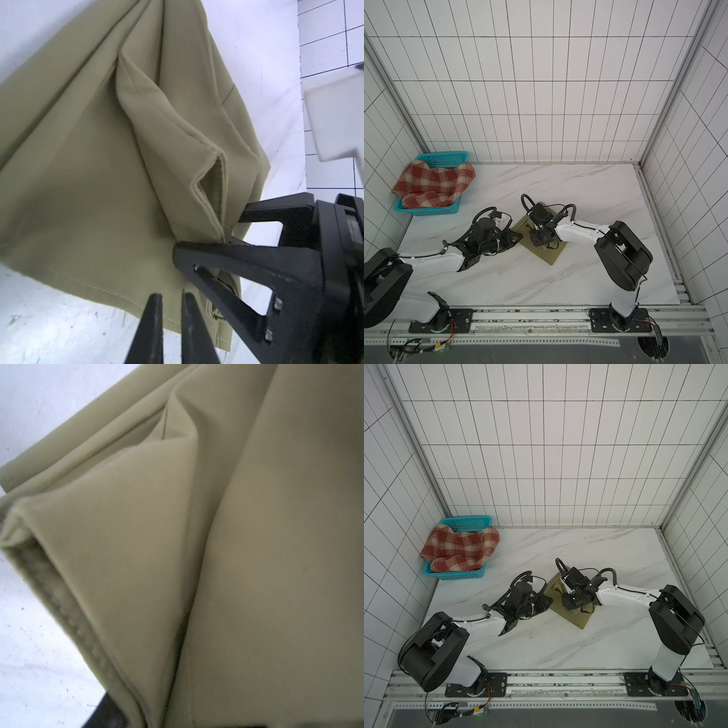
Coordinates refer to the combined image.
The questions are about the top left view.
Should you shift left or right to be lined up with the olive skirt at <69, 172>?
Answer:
left
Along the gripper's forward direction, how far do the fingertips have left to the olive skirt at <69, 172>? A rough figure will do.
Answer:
roughly 5 centimeters
